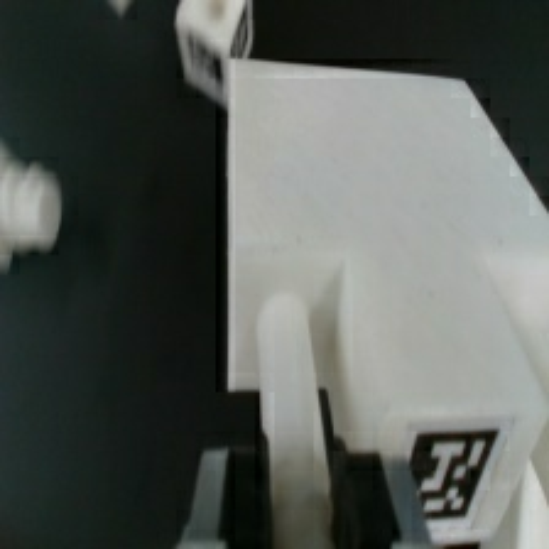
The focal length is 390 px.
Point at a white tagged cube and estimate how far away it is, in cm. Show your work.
Pixel: (209, 33)
Endpoints: (182, 52), (248, 52)
Size in the image = 248 - 182 = 66 px
Actual size ~ 3.7 cm
Depth = focal length * actual size / size in the image = 390 * 3.7 / 66 = 21.9 cm
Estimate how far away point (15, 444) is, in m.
0.190
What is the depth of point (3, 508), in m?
0.185
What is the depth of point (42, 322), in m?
0.199
